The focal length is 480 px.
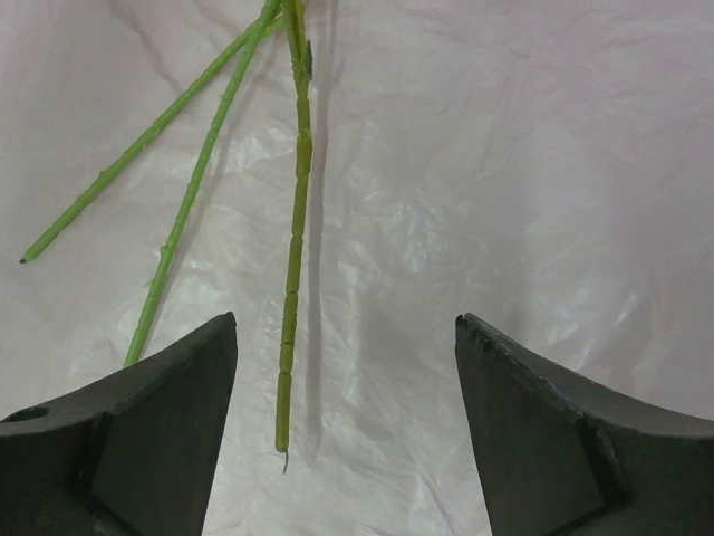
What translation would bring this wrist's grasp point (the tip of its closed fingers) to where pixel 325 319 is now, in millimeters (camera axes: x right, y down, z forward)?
(-10, 6, 72)

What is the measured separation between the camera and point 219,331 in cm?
12.7

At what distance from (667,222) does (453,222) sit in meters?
0.084

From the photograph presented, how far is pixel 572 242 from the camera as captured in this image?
20.1 centimetres

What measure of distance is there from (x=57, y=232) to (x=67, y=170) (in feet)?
0.111

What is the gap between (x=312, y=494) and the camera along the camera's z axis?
0.694 ft

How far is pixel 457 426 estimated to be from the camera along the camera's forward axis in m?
0.205

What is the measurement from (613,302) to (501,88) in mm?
107

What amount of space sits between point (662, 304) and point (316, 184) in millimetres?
154

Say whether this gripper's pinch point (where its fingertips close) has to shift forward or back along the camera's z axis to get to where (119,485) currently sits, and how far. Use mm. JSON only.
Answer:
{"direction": "back", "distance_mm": 76}

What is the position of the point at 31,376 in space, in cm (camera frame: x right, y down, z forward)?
(-16.4, 5.5, 23.8)

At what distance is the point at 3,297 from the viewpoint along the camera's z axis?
0.246 m

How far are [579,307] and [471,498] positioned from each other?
0.090m

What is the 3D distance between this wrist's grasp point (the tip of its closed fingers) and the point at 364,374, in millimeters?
73

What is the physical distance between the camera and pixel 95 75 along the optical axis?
0.257 m

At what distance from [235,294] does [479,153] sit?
130mm

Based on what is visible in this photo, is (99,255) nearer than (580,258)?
No

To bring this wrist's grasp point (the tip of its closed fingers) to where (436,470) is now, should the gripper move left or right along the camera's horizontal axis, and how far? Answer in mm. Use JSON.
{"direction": "right", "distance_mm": 38}

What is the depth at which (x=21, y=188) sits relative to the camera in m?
0.254

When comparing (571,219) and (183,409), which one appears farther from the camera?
(571,219)

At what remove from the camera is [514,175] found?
0.212 metres

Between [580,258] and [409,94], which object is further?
[409,94]

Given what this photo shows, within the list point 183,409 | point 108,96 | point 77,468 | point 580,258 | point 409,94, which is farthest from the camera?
point 108,96

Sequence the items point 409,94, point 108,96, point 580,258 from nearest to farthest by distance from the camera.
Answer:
1. point 580,258
2. point 409,94
3. point 108,96

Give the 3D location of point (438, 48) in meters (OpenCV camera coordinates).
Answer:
(0.040, -0.106, 0.233)

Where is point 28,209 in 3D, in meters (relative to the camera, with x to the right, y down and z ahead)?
(-0.175, -0.031, 0.252)

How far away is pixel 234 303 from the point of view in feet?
0.752
